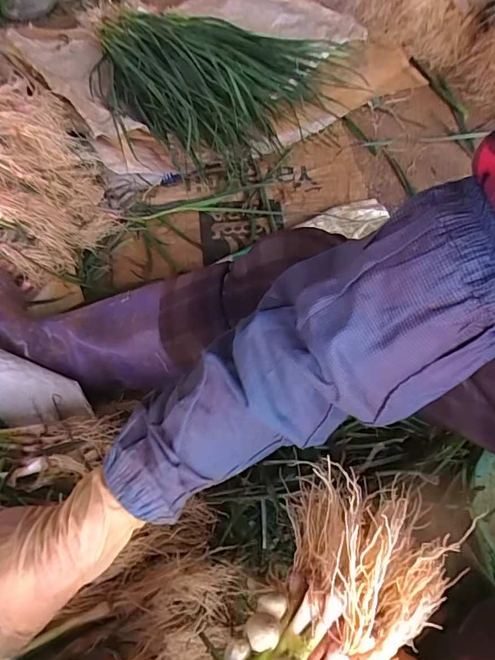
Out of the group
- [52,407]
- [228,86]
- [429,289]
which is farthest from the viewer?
[228,86]

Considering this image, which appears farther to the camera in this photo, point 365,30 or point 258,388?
point 365,30

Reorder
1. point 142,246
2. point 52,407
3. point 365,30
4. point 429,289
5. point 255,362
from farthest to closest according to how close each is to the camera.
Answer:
point 365,30 > point 142,246 > point 52,407 > point 255,362 > point 429,289

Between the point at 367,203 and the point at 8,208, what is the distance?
641mm

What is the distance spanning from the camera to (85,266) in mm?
784

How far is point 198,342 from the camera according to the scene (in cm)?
50.4

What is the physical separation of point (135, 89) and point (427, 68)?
2.448 feet

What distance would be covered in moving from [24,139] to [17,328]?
0.272 metres

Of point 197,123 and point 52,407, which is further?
point 197,123

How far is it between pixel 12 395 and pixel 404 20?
4.128 feet

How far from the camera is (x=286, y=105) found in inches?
38.55

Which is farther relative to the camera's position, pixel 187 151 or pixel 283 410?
pixel 187 151

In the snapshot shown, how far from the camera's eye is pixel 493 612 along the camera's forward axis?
0.496 metres

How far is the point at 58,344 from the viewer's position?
1.981 ft

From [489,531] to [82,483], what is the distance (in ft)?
1.670

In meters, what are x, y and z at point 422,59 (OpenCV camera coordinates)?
(0.451, -0.697, 1.154)

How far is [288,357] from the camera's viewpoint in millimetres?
269

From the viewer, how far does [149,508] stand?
0.972ft

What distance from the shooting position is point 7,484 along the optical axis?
0.427m

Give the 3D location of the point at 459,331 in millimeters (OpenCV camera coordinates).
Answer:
(109, 1, 228)

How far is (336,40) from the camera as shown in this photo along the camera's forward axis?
3.616 ft

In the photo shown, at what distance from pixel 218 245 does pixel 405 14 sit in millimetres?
843

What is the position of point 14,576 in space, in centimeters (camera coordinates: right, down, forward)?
(-15.6, 16.5, 29.2)
